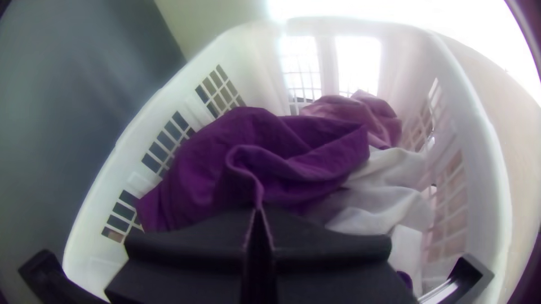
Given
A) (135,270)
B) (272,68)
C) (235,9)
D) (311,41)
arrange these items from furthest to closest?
(235,9), (272,68), (311,41), (135,270)

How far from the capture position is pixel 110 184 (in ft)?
0.643

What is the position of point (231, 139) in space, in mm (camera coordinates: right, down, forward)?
(-31, -20, 231)

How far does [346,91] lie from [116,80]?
31.44 inches

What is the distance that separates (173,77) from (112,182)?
178 mm

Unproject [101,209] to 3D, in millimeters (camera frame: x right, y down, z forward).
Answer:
(-199, 68, 183)

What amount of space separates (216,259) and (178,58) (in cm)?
100.4

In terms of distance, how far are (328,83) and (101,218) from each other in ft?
1.461

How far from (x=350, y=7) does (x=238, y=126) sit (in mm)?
471

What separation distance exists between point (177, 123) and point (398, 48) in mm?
386

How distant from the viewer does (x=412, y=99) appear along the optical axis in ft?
0.791

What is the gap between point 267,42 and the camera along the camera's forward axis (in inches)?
13.21

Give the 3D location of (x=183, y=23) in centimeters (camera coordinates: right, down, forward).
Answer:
(-31.4, -57.0, 65.5)

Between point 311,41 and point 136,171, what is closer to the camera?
point 136,171

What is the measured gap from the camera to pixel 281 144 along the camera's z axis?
0.228 meters

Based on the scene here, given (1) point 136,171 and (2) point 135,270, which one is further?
(1) point 136,171

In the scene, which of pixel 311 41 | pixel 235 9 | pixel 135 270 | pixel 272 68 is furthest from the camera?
pixel 235 9

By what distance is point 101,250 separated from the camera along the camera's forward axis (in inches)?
7.03

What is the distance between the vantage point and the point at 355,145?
0.183 metres

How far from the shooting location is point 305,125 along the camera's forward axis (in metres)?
0.233

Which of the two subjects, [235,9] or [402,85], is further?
[235,9]

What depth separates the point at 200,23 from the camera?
63.0cm

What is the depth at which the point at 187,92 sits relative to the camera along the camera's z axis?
286 millimetres
